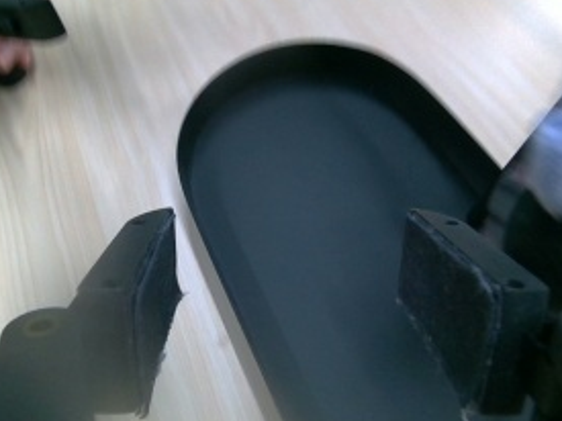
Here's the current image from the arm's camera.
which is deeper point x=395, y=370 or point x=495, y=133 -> Point x=495, y=133
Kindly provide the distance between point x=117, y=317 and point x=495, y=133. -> 27.5 centimeters
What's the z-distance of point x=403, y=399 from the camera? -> 21.2 centimeters
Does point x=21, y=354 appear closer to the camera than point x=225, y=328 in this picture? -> Yes
